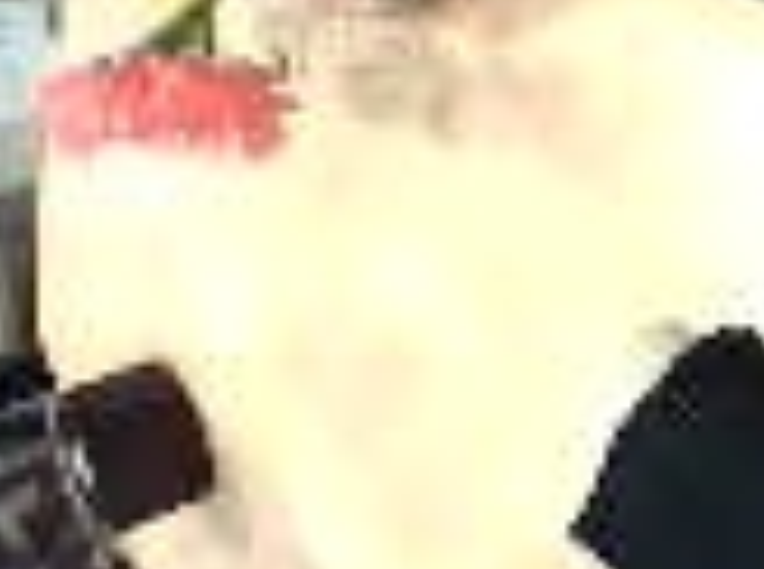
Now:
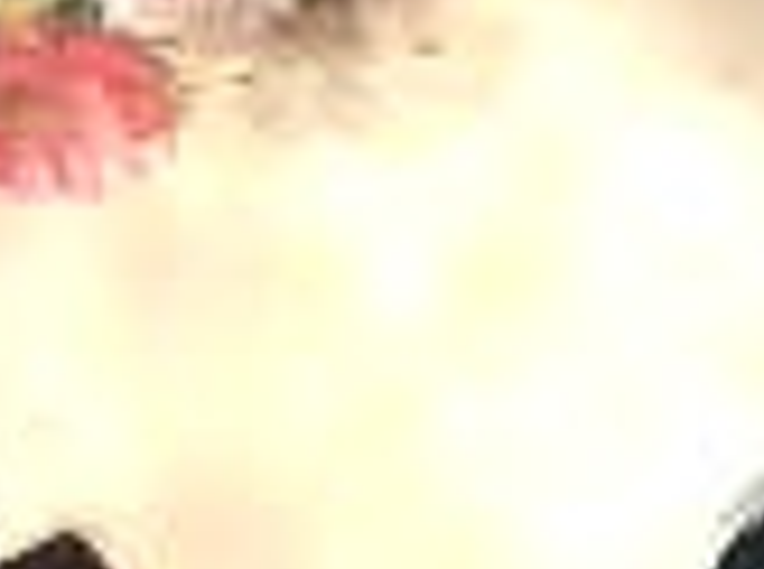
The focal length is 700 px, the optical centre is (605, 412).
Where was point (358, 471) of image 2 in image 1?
[508, 247]
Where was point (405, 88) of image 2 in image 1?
out of view
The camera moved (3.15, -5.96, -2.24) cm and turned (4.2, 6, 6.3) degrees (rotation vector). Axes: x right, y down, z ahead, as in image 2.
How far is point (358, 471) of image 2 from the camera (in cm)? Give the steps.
Match in image 1: (508, 247)
Lens distortion: too large to triangulate
Depth by eye: about 27.1 cm
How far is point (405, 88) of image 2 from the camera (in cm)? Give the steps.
Match in image 1: out of view, so can't triangulate
Depth by eye: about 20.4 cm
